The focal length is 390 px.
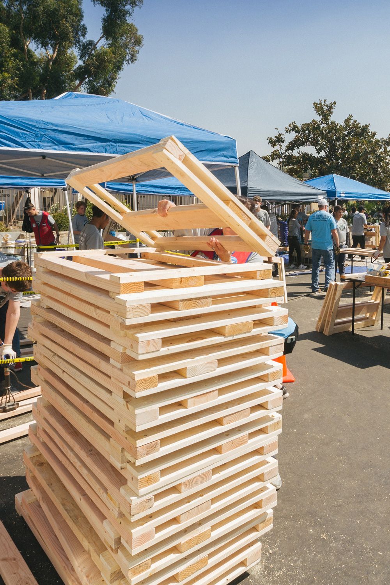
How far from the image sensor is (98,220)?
5.95m

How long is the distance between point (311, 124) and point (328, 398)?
109 feet

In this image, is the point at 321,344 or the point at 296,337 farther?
the point at 321,344

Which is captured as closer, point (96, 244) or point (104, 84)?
point (96, 244)

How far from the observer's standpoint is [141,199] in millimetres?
26844

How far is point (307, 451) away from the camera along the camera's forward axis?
368cm

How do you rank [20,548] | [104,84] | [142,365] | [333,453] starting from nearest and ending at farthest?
1. [142,365]
2. [20,548]
3. [333,453]
4. [104,84]

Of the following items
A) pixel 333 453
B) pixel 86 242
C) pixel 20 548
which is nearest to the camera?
pixel 20 548

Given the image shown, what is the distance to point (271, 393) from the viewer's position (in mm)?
2248

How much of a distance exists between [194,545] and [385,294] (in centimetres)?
733

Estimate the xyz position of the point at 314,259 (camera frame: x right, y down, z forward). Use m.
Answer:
(3.18, -0.87, 10.41)

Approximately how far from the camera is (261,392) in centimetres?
224

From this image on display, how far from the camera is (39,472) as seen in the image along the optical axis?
2637 millimetres

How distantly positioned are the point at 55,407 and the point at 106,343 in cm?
104

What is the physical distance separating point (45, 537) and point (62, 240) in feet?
68.3

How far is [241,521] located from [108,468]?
0.85 meters

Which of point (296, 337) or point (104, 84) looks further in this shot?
point (104, 84)

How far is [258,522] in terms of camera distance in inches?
92.3

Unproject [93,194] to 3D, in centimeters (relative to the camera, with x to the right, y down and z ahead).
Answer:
(-83, -81, 321)

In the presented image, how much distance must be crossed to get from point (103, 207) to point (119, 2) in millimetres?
30844

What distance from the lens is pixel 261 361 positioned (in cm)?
214

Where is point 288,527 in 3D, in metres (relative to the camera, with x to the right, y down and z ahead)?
(0.66, 1.67, 2.78)

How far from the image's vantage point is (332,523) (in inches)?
110
